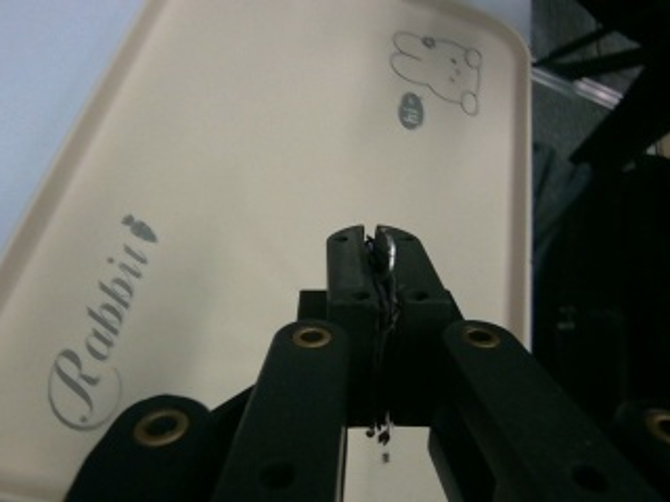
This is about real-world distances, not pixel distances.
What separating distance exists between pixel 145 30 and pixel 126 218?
0.412ft

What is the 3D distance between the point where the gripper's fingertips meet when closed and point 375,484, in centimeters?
14.4

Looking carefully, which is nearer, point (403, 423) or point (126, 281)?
point (403, 423)

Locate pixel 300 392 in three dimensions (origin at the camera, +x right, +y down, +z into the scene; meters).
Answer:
(-0.005, 0.019, 0.062)

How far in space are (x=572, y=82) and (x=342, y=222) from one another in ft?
4.977

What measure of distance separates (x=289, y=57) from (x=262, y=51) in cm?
1.8

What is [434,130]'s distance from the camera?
31.2 cm

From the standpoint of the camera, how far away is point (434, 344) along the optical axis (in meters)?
0.082

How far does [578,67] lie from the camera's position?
1.405 metres

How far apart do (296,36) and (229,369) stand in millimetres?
226

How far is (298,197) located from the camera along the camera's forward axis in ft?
0.863

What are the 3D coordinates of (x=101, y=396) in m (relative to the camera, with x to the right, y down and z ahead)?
(-0.103, 0.064, 0.197)

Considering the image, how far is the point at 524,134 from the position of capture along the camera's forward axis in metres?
0.326

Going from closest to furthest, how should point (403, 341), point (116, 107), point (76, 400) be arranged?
point (403, 341), point (76, 400), point (116, 107)

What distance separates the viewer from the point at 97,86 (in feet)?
0.795

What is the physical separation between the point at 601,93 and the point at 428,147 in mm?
1501

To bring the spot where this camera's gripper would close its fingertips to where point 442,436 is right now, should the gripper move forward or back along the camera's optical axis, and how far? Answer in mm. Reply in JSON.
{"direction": "back", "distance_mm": 37}

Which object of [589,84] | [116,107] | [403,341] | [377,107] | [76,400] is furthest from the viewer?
[589,84]

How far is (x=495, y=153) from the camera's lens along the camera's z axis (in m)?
0.320

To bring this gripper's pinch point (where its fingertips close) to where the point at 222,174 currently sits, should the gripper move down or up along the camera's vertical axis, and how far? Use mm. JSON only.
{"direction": "up", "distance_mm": 51}

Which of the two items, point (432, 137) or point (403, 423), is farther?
point (432, 137)

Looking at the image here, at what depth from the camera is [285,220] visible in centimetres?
25.5

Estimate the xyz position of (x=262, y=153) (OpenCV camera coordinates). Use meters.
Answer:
(-0.043, -0.058, 0.268)

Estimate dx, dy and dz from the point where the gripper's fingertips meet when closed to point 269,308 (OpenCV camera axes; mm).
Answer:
(-41, 22, 120)

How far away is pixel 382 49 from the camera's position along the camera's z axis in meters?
0.329

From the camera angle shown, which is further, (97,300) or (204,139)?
(204,139)

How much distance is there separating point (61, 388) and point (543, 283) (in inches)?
12.66
